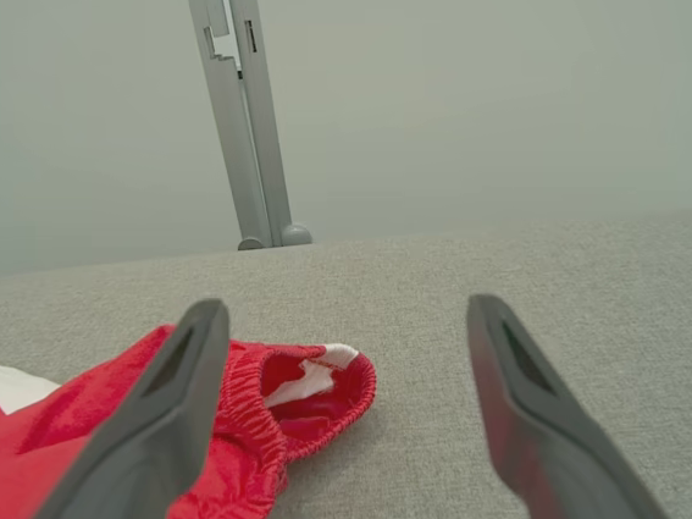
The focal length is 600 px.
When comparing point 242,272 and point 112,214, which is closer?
point 242,272

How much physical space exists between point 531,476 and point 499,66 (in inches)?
27.33

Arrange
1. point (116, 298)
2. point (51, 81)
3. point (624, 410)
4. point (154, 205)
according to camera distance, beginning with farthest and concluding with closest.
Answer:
point (154, 205)
point (51, 81)
point (116, 298)
point (624, 410)

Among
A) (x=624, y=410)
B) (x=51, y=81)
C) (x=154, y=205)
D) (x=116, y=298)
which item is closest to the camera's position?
(x=624, y=410)

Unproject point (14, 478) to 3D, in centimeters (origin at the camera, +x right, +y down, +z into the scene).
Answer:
(-12.3, 8.1, 21.6)

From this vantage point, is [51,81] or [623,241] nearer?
[623,241]

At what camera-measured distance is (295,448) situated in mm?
247

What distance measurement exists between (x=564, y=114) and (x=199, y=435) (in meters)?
0.73

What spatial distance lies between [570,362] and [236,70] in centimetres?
53.6

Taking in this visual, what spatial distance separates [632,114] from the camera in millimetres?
733

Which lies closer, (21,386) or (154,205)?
(21,386)

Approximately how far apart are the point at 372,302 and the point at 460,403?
109mm

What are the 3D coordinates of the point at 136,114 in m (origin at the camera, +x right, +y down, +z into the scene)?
(-0.253, -0.175, 0.719)

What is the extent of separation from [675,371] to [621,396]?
36mm

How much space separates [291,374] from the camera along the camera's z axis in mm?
269

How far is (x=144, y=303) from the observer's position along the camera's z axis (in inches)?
16.31

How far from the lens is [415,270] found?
423 mm

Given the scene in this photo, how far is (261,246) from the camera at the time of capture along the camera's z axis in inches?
31.75

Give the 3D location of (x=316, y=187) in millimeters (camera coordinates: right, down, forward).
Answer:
(-38, -92, 781)

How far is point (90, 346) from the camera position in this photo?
36.8cm

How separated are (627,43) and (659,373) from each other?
52.0 cm

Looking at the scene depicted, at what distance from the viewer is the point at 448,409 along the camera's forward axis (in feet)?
0.96

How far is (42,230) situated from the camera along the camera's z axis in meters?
0.79
